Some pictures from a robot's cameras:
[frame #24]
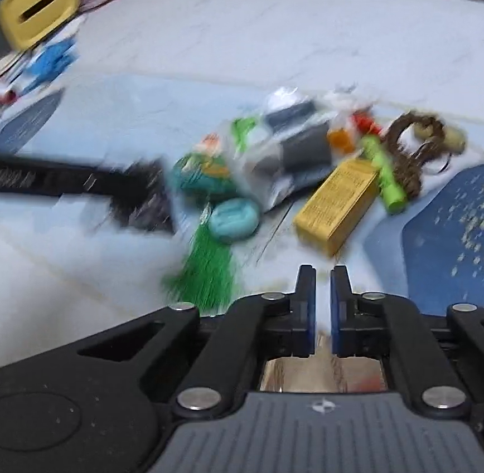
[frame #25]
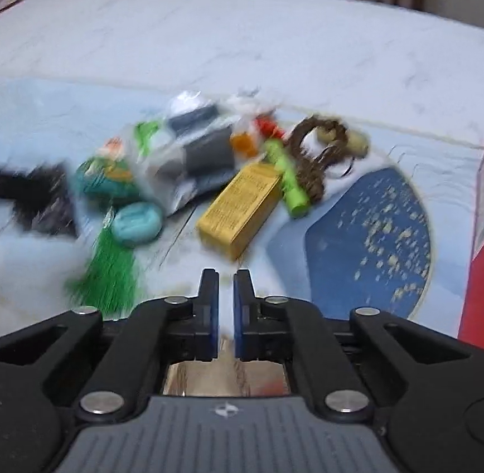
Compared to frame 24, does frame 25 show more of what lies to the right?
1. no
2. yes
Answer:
2
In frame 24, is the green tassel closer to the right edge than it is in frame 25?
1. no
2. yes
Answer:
2
